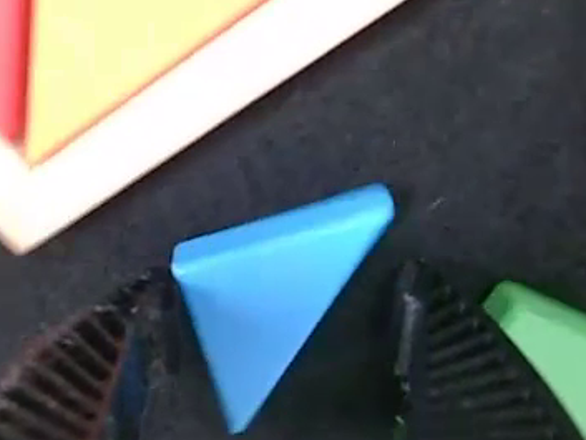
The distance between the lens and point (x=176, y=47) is 10 cm.
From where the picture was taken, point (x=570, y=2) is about 11 cm away.
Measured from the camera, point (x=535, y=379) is 10 cm away.
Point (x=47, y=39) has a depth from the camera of 10 cm.
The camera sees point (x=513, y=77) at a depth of 11 cm.
